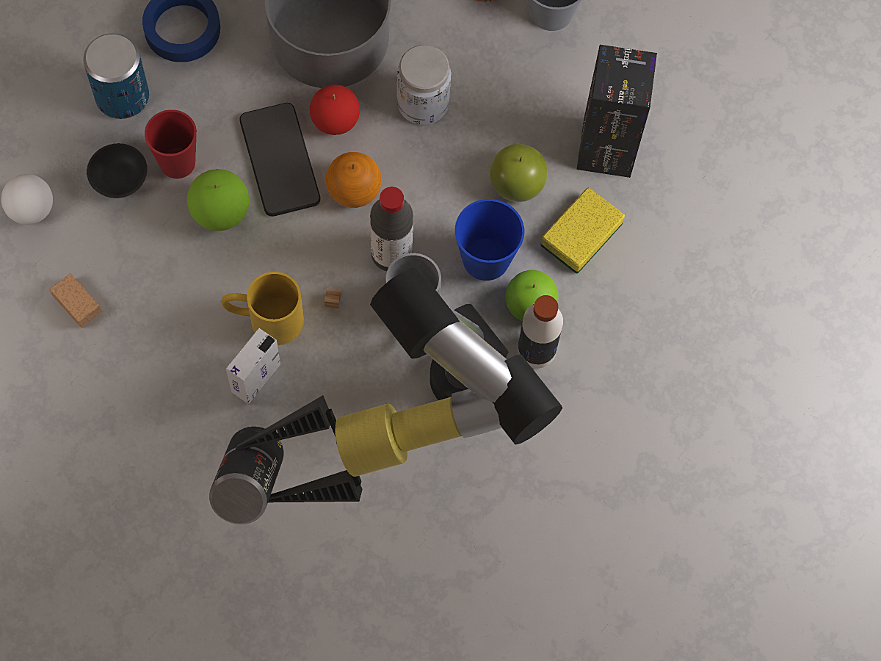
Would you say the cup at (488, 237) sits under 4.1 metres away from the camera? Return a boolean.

True

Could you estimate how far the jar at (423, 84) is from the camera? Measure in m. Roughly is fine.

2.4 metres.

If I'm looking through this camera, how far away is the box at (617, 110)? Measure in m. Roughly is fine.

2.3 metres.

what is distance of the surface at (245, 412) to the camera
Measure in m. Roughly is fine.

2.3 metres.

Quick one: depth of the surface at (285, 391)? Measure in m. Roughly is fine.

2.3 metres.

